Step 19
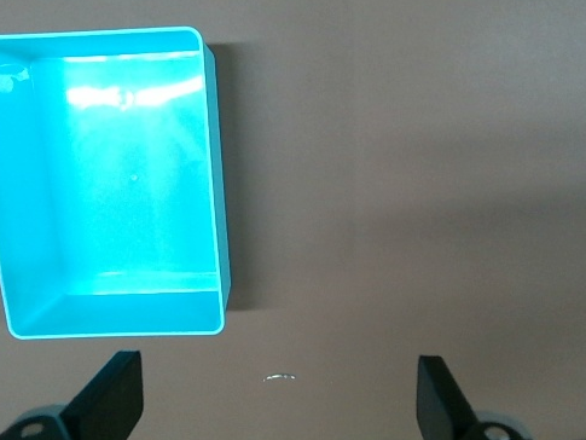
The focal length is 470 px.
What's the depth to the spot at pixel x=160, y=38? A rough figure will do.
19 inches.
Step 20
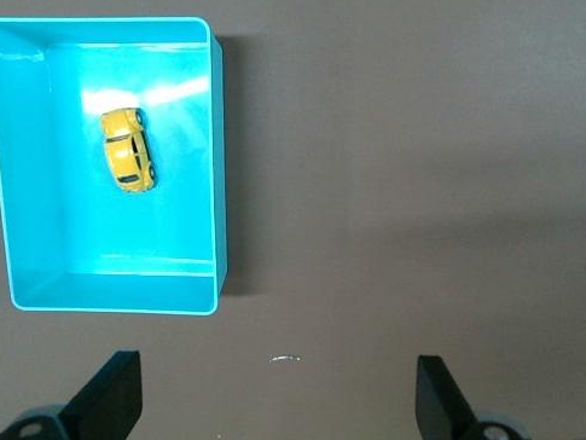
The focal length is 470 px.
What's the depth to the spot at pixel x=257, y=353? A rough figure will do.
26 inches.
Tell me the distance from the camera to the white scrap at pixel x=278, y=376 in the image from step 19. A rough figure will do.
25 inches.
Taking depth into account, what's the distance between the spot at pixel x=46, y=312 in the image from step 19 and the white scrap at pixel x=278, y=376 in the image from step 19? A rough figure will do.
12 inches.
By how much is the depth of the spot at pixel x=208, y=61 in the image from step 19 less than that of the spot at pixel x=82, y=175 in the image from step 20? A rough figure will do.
5 inches.
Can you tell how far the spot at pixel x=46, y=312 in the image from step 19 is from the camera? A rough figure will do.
23 inches.
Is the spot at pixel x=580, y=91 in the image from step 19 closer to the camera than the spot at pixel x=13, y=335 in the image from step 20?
Yes.
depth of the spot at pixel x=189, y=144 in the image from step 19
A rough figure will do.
23 inches.
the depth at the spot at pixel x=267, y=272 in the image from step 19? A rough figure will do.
24 inches.
